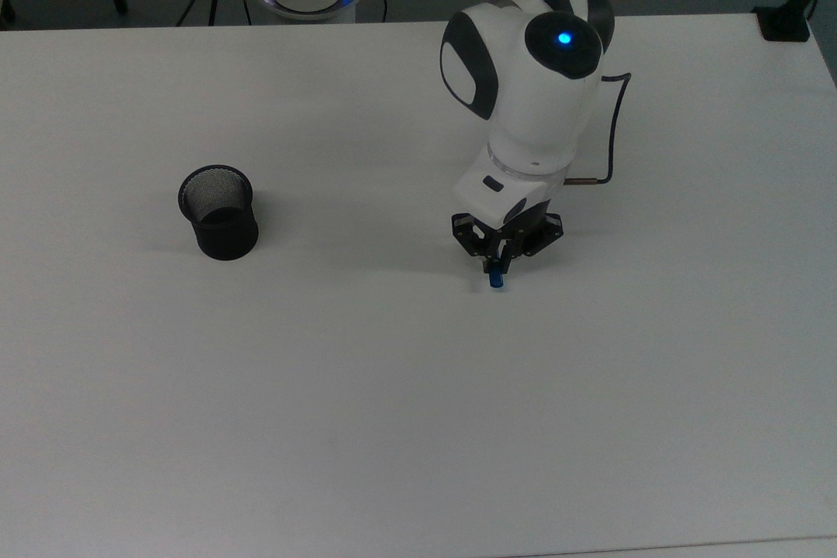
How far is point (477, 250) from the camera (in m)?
0.85
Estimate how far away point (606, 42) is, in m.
0.69
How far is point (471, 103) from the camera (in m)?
0.68
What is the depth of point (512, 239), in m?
0.83
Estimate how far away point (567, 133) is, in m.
0.64
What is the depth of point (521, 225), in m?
0.76
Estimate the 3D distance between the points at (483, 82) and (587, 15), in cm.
13.1
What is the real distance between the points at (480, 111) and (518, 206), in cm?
10.1
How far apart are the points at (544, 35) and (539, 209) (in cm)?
20.6
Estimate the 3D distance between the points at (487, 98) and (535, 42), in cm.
8.1
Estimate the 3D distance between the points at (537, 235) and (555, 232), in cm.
2.9
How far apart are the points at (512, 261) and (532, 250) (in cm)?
3.7
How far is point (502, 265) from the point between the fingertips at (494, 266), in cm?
1.3
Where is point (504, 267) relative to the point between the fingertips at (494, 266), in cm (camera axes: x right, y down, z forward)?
0.9, 0.1, -1.7
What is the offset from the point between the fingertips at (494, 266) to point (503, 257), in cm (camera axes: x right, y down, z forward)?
0.8, -1.2, -1.6
